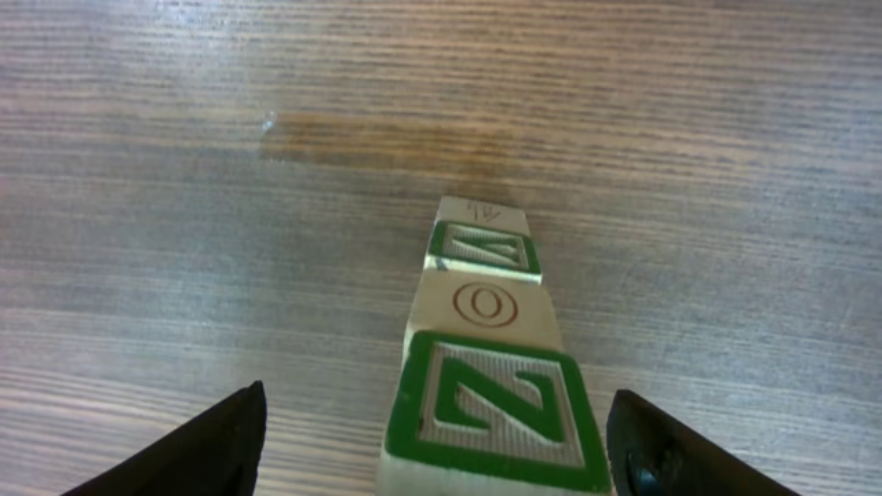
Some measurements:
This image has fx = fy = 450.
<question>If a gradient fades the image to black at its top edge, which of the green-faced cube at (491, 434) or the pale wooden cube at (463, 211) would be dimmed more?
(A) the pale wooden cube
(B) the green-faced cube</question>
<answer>A</answer>
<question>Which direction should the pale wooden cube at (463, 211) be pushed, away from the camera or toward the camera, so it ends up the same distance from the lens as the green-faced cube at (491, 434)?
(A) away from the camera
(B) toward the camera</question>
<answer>B</answer>
